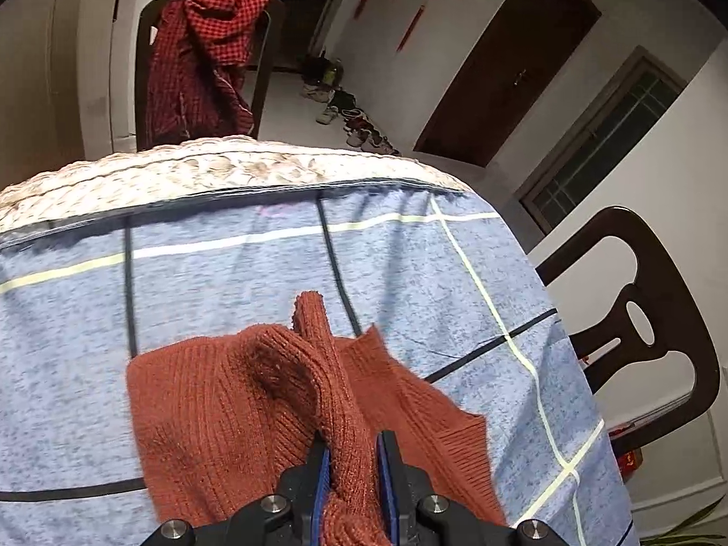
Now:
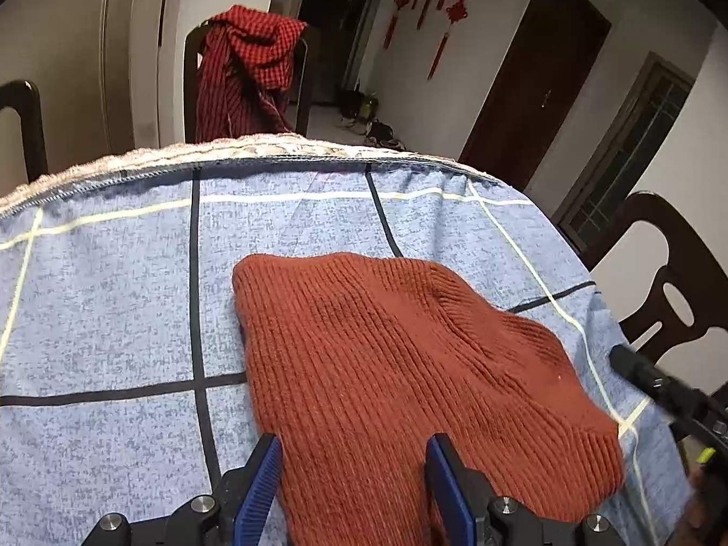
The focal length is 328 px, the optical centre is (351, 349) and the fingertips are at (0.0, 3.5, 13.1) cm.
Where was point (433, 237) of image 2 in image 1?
[386, 280]
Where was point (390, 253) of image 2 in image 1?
[339, 304]
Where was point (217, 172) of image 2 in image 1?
[150, 216]
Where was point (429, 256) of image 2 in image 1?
[379, 307]
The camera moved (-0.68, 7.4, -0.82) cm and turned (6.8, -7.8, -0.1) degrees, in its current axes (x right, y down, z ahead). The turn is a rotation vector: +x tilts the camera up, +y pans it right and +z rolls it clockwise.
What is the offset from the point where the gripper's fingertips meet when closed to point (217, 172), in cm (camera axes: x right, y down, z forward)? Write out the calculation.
Same point in image 1: (150, 216)
Lens distortion: too large to triangulate
Estimated depth ≈ 22.8 cm
Right of the camera ≈ -11.1 cm
Down from the camera ≈ -14.8 cm
From the fingertips = (right, down, depth) - fingertips = (-11.1, -14.8, 22.8) - (0.0, 3.5, 13.1) = (-11.1, -18.3, 9.7) cm
Between the fingers? no
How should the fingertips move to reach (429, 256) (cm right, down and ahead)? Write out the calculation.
Same point in image 1: (379, 307)
Lens distortion: small
Corrected for the turn = (379, 307) rotated by (-6.8, 7.8, 0.1) degrees = (424, 346)
Shift in y = 346 - 256 = 90 px
Pixels from centre = 346 - 349 = -3 px
Depth = (focal length · move down - pixels from centre · move ahead) / shift = (328 · 7.4 - (-3) · (-0.82)) / 90 = (2427.2 - 2.46) / 90 = 2424.74 / 90 = 26.9 cm
Right of the camera ≈ 6.7 cm
Down from the camera ≈ -8.1 cm
From the fingertips = (right, down, depth) - fingertips = (6.7, -8.1, 26.9) - (0.0, 3.5, 13.1) = (6.7, -11.6, 13.8) cm
Between the fingers? no
